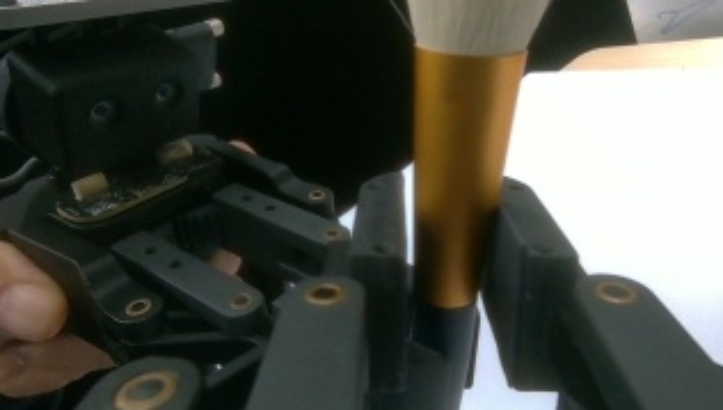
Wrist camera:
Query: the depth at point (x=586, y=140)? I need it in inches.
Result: 15.7 in
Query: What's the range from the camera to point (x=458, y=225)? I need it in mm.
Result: 85 mm
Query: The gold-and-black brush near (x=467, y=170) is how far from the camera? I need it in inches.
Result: 3.1 in
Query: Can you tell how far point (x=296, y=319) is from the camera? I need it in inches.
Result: 2.5 in
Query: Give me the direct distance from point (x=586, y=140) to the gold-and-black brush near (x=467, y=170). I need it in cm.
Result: 36.4 cm
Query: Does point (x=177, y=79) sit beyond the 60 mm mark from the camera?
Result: yep
